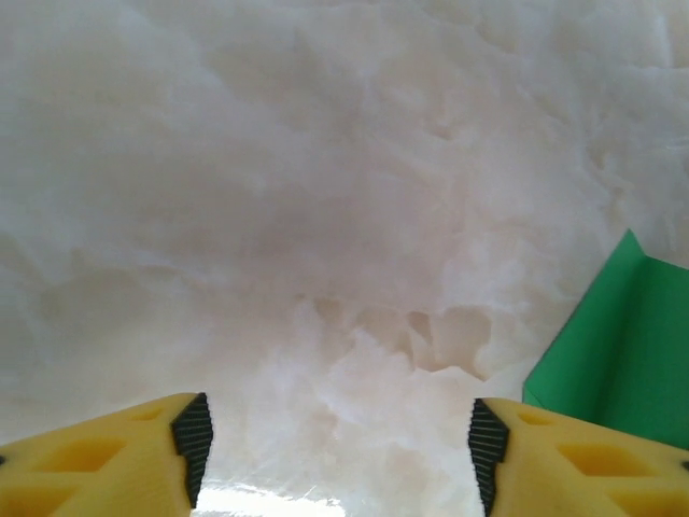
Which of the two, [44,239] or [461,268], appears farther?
[461,268]

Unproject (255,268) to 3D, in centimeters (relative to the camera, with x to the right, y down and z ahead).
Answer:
(-2.5, 0.2, 12.9)

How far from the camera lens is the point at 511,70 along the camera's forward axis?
0.548 ft

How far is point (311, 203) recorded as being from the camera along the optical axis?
136 millimetres

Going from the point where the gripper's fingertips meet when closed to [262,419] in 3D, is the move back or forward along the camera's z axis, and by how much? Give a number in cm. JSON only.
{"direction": "forward", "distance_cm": 3.8}

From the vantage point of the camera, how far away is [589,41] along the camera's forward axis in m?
0.184

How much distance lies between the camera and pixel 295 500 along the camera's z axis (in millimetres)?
138

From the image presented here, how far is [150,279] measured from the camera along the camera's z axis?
0.386 feet

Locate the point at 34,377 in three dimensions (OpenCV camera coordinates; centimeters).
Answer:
(-7.8, 3.0, 10.8)

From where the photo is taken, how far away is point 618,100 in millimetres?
194

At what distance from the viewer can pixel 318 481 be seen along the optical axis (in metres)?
0.141

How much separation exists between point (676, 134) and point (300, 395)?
0.742 ft

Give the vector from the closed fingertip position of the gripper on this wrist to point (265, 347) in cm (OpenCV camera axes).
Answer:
(-2.3, -0.8, 3.8)

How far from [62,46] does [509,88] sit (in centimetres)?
15.2

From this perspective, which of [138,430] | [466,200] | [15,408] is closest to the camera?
[138,430]

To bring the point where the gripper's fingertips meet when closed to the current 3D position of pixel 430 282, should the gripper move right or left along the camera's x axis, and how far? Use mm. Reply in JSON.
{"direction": "right", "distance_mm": 33}

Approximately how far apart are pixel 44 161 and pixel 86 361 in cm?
5.3

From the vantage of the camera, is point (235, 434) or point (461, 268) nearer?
point (235, 434)

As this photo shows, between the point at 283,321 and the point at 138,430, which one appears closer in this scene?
the point at 138,430

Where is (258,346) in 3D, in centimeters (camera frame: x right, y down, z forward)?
(-2.4, 2.6, 13.1)

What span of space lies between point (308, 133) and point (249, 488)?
0.371 ft

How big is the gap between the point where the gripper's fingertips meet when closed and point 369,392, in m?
0.056

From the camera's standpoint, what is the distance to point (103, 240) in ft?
0.369

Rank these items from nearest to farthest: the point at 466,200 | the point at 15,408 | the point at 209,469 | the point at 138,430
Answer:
the point at 138,430
the point at 15,408
the point at 209,469
the point at 466,200

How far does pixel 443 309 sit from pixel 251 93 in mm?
100

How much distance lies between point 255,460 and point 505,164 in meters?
0.141

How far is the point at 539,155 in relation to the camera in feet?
0.574
